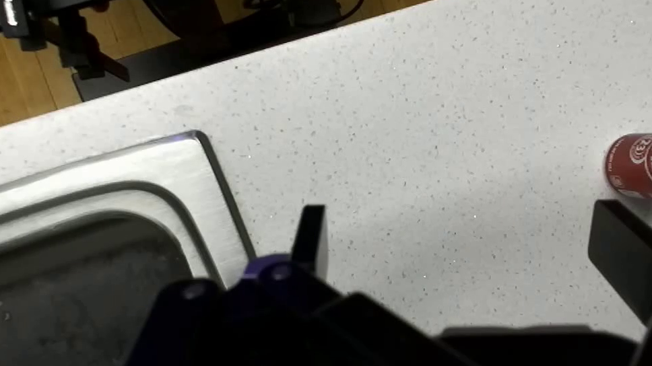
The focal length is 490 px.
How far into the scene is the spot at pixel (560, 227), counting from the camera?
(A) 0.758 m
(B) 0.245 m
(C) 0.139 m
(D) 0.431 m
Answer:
(D)
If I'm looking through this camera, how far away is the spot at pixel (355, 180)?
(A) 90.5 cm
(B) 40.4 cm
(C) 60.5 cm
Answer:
(B)
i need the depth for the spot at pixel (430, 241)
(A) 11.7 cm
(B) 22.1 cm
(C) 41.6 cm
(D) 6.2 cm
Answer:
(C)
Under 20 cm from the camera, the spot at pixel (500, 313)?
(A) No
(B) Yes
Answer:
(A)
